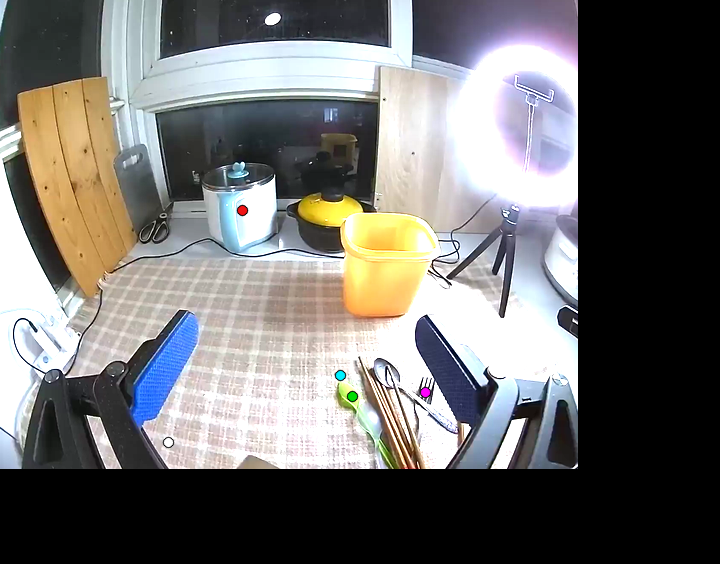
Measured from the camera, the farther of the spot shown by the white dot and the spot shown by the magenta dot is the spot shown by the magenta dot.
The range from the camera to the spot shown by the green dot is 11 in.
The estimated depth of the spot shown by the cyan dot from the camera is 13 in.
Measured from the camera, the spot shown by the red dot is 21 in away.
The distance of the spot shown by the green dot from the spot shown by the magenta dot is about 4 in.
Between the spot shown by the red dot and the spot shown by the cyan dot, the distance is 14 in.
